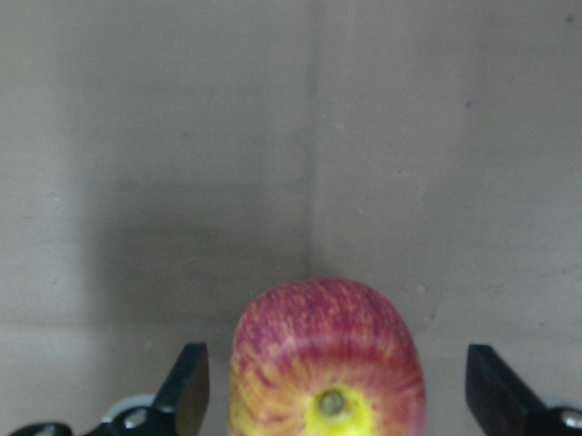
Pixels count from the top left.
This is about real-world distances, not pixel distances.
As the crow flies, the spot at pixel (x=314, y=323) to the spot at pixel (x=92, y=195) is 11.9 centimeters.
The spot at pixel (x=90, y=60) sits 18.0 centimeters from the camera.
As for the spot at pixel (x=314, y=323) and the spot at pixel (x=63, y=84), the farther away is the spot at pixel (x=63, y=84).
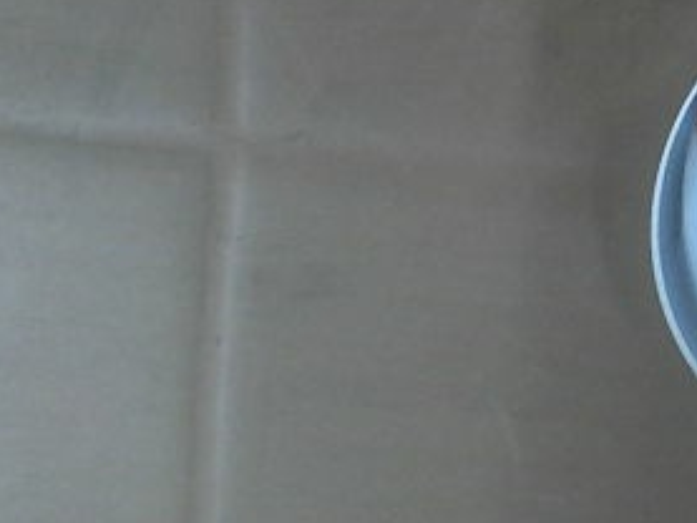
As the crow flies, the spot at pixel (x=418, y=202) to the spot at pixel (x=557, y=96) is 6.1 centimeters.
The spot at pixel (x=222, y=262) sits 42.0 centimeters from the camera.
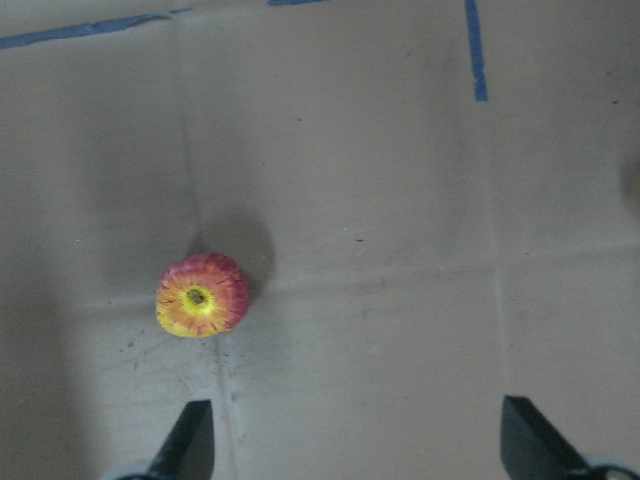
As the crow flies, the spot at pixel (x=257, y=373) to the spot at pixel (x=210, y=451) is 26.7 centimeters.
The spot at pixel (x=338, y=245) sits 39.5 centimeters from the camera.
